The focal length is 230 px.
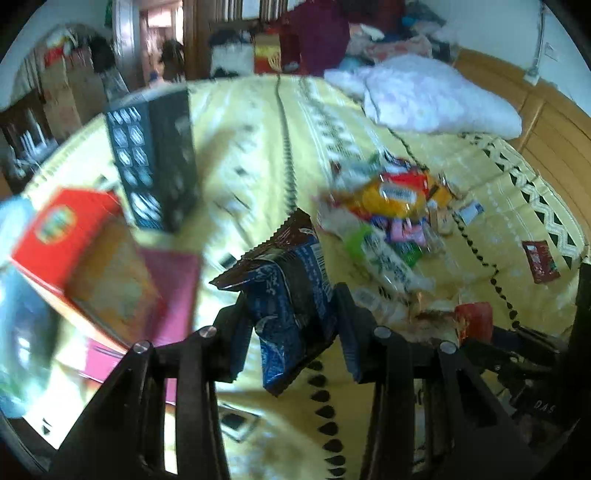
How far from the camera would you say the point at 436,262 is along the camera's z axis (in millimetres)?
296

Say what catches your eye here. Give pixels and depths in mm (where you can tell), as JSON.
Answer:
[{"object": "black box", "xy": [155, 163], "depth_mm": 221}, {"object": "yellow bedspread", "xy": [259, 155], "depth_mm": 437}, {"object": "pink box", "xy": [174, 292], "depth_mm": 224}, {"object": "small red packet", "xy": [541, 259]}, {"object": "white pillow", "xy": [436, 96], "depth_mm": 569}]

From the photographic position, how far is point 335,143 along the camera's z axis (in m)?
0.516

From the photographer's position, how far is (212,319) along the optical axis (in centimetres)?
22.4

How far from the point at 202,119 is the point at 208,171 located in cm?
29.1

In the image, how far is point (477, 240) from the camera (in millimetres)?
332

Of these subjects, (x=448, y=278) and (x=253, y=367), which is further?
(x=448, y=278)

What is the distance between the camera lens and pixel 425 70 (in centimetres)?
65.2

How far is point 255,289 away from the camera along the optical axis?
3.62 inches

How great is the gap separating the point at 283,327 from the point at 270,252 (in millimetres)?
34

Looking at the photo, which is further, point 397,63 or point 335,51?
point 335,51

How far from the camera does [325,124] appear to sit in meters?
0.586

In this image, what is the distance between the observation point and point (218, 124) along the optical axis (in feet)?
1.743

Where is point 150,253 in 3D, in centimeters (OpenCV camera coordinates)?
(-18.0, 2.2, 25.1)

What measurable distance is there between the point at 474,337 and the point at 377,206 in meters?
0.220

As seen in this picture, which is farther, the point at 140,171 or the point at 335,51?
the point at 335,51

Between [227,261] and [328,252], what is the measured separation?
0.426 ft

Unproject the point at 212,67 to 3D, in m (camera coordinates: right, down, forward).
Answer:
(-0.620, -1.319, 1.335)
